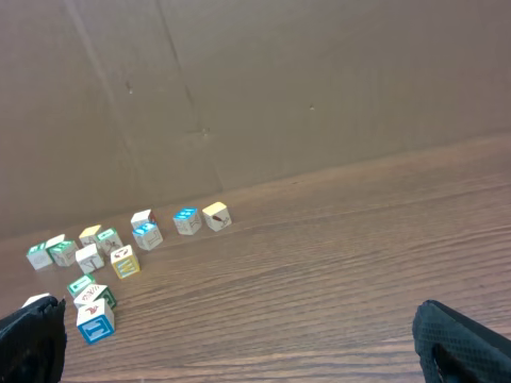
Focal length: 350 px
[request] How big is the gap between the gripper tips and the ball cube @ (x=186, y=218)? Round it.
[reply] 44 cm
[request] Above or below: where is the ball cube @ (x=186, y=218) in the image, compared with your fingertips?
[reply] above
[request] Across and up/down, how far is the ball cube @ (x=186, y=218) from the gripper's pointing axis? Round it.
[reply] 10 cm left, then 19 cm down
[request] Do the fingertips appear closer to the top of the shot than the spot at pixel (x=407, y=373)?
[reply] yes
